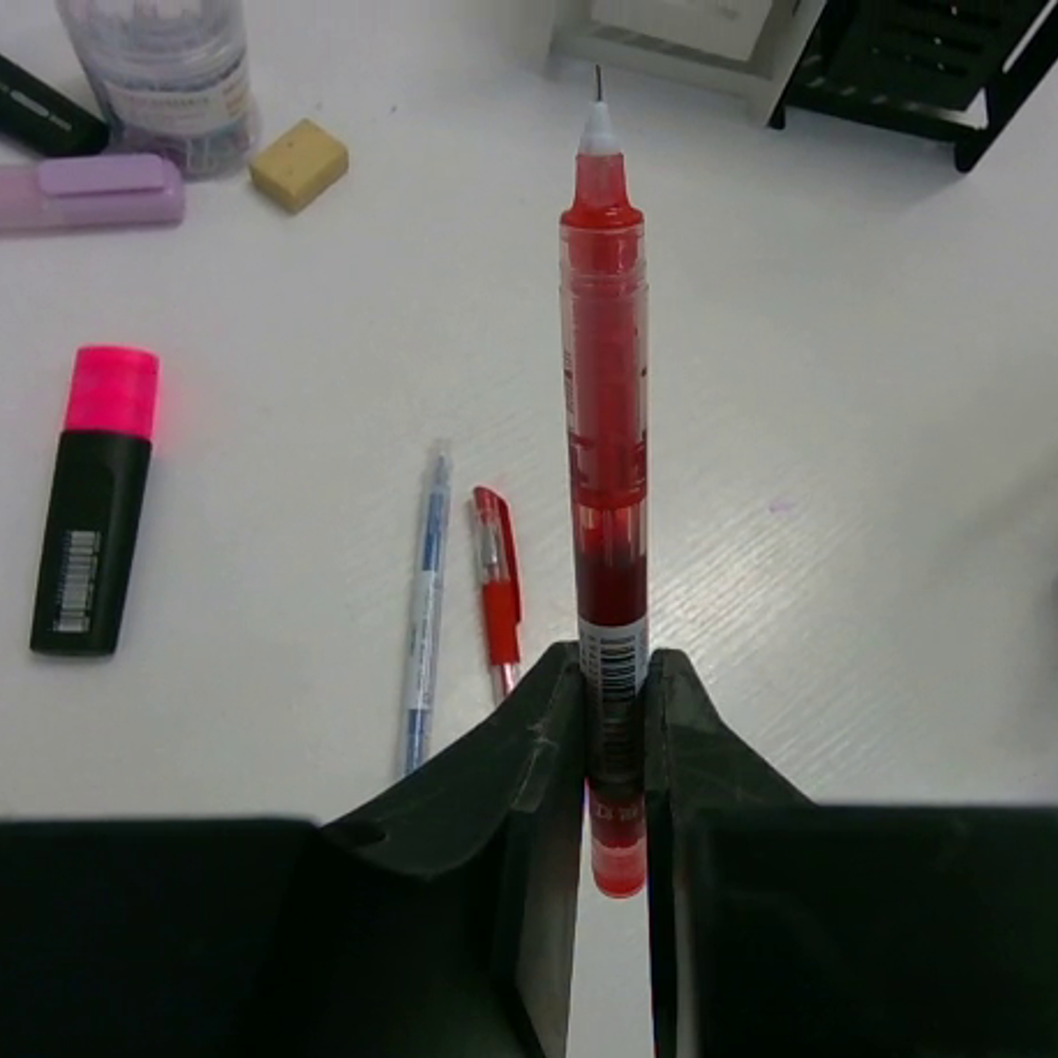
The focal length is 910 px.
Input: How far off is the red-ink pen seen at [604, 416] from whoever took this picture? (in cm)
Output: About 10.5 centimeters.
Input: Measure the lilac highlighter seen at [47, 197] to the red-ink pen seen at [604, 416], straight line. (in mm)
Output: Best guess: 322 millimeters.
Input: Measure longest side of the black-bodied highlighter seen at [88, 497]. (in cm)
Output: Somewhere around 10.5 centimeters.
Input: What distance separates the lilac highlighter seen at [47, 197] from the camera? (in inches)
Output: The lilac highlighter seen at [47, 197] sits about 12.6 inches away.
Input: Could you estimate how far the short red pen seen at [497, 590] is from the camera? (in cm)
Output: I'd estimate 31.5 centimeters.
